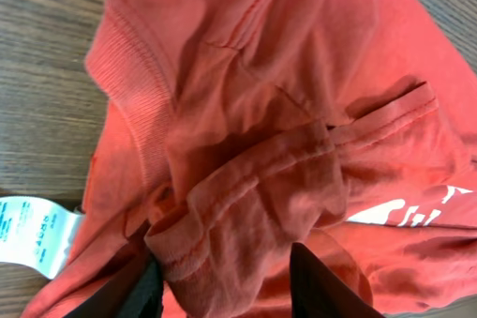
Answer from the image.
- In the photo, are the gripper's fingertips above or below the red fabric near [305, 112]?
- below
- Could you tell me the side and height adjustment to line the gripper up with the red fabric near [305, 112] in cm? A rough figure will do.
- right by 3 centimetres and up by 3 centimetres
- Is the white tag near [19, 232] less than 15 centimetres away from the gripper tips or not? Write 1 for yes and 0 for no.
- 1
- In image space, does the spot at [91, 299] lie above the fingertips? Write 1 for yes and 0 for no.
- 0
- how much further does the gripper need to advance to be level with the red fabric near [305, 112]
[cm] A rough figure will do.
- 6 centimetres
